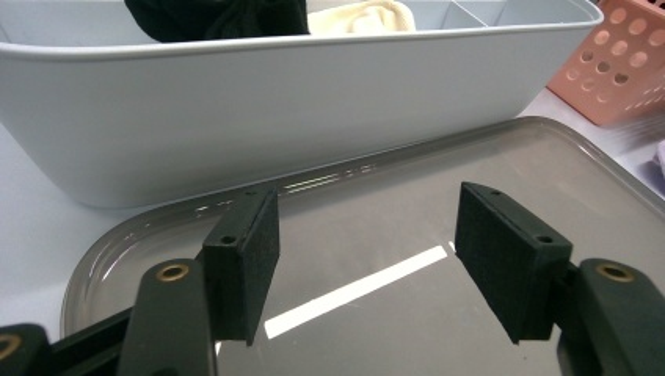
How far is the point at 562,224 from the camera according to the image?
188mm

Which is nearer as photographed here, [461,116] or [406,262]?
[406,262]

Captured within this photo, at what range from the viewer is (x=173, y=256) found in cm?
13.4

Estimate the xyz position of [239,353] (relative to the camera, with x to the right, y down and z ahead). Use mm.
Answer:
(-31, 56, 115)

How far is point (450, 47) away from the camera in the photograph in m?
0.15

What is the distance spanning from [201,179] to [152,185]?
19 millimetres

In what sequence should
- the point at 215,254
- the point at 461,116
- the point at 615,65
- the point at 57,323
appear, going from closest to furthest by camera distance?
the point at 215,254
the point at 57,323
the point at 461,116
the point at 615,65

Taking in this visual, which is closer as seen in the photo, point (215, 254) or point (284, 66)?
point (215, 254)

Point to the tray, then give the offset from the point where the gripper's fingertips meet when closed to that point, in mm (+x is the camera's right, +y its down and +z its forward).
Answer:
(408,212), offset (28, 6, 60)

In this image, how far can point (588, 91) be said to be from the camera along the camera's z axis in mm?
267

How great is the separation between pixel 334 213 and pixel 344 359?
6.4cm

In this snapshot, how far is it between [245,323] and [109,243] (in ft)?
0.30

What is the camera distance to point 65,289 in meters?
0.12

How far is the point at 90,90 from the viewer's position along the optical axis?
94 millimetres

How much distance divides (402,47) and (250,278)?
107mm

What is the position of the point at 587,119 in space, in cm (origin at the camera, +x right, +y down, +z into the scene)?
(20.8, -5.5, 27.4)

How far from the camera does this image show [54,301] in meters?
0.12

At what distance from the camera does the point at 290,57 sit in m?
0.11
